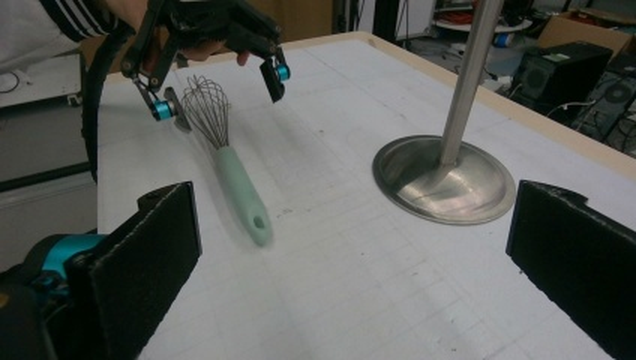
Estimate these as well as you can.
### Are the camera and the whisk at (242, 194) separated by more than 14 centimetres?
Yep

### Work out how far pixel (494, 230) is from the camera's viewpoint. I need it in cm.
Pixel (494, 230) sits about 29.1 centimetres away.

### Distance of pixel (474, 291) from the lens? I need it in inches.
About 9.7 inches.

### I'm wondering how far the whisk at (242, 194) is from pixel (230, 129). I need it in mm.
Roughly 157 millimetres.

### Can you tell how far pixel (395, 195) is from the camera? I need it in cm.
About 32.1 centimetres.

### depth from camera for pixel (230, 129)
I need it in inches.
About 16.7 inches.

